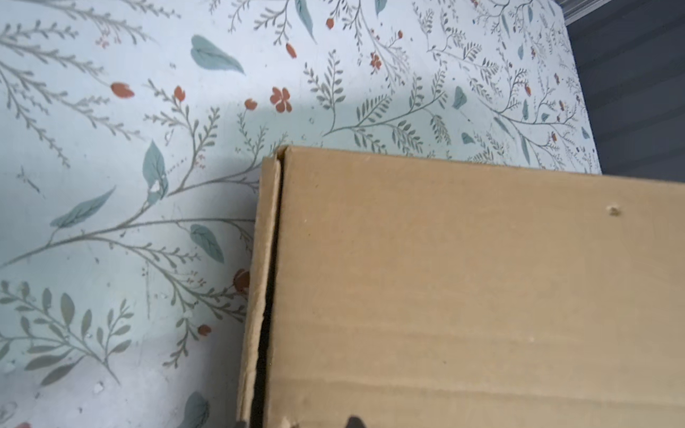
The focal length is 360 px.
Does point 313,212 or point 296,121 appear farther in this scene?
point 296,121

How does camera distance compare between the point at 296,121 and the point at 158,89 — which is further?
the point at 296,121

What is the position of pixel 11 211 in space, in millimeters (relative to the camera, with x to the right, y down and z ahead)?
(-129, -1, 123)

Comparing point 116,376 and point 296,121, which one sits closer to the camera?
point 116,376

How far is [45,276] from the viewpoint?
12.6 cm

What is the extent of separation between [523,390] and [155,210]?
0.178 m

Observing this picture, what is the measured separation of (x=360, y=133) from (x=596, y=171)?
507 mm

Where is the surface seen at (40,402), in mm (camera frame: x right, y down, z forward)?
(-113, 66, 117)

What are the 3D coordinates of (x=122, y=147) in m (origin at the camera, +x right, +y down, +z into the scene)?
(-0.103, -0.029, 0.156)

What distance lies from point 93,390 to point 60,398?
0.011 meters

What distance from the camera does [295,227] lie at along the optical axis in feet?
0.505

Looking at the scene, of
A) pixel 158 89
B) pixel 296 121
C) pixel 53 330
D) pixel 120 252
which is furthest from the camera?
pixel 296 121

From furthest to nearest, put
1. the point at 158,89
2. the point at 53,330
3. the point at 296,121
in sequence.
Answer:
1. the point at 296,121
2. the point at 158,89
3. the point at 53,330

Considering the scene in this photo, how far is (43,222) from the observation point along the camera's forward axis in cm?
12.9

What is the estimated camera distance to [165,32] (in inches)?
7.20

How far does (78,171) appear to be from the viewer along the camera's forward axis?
142mm

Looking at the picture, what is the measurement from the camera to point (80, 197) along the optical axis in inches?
5.53

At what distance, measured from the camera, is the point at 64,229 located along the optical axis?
0.439 ft

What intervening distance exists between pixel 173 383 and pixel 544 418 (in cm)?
15.8

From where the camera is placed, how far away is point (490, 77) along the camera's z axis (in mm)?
433

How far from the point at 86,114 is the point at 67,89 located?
12mm

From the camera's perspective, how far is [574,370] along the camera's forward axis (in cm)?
16.5

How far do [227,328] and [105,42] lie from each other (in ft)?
0.465
